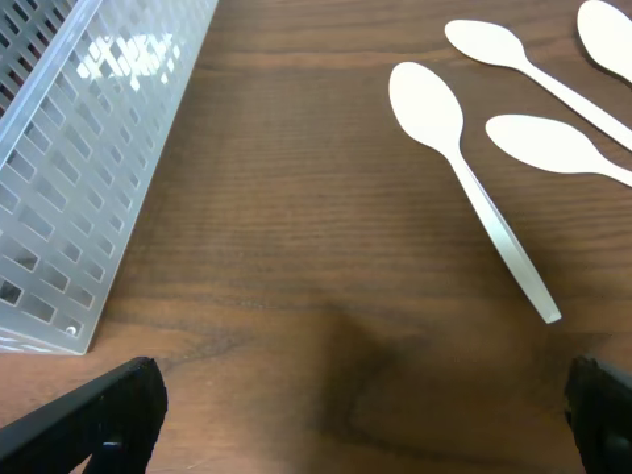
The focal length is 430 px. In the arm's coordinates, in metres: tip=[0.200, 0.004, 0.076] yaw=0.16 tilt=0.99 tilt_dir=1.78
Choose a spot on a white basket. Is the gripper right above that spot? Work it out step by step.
White basket: pixel (52, 142)
Going straight down, the gripper lands at: (372, 440)
Gap right in the image ~ -0.126 m
Gap up in the image ~ 0.100 m
Image right, in the arm's axes = (cos(yaw), sin(yaw)) = (cos(0.16), sin(0.16)) = (0.987, 0.159)
Image up, in the arm's axes = (-sin(yaw), cos(yaw)) = (-0.159, 0.987)
Move = gap right * image right + gap up * image up = -0.126 * (0.987, 0.159) + 0.100 * (-0.159, 0.987) = (-0.140, 0.079) m
New position = tip + move = (0.200, 0.004) + (-0.140, 0.079) = (0.060, 0.083) m
Distance to move = sqrt((-0.140)**2 + 0.079**2) = 0.161 m
Lined up (within 0.02 m)? 0.161 >= 0.02, so no
